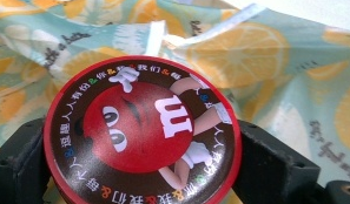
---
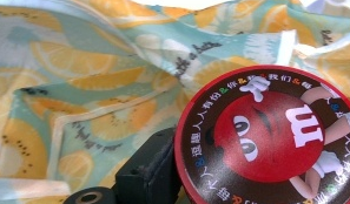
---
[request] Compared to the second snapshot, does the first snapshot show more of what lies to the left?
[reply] No
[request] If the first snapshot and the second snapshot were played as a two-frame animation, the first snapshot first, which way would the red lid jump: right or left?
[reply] Right
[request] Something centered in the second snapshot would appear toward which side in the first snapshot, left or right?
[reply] Left
